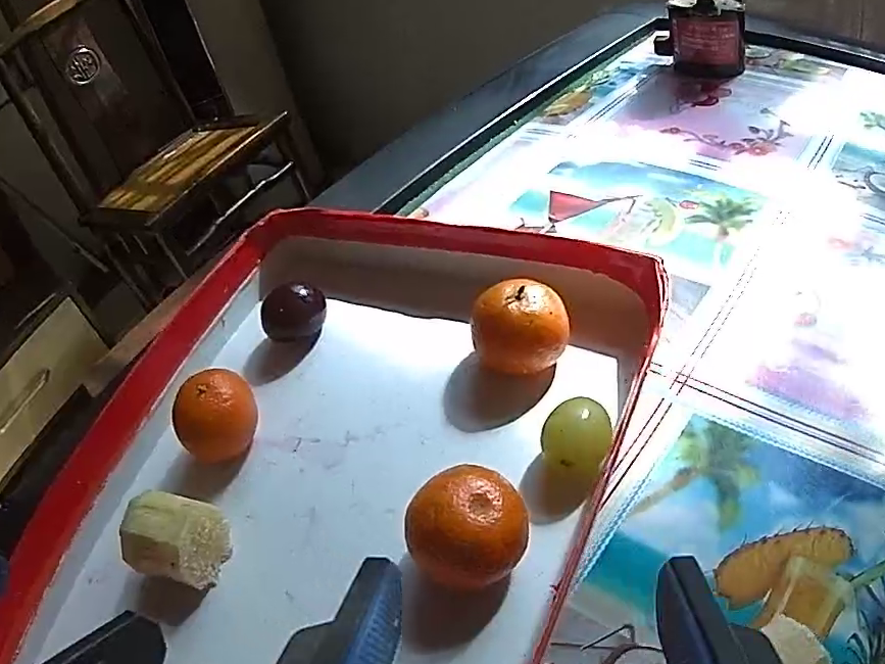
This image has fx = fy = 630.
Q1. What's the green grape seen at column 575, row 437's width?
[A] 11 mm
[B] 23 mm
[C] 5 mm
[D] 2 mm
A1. B

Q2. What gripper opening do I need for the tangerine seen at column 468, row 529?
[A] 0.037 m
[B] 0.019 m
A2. A

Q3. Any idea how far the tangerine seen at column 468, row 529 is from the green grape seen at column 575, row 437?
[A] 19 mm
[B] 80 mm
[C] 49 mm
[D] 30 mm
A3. C

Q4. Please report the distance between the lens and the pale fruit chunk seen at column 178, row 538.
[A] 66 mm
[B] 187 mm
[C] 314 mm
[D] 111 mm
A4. B

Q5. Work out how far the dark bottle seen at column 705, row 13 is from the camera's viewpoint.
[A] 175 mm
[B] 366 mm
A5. B

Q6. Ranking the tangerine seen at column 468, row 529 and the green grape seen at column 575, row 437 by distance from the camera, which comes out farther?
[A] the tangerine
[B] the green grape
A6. B

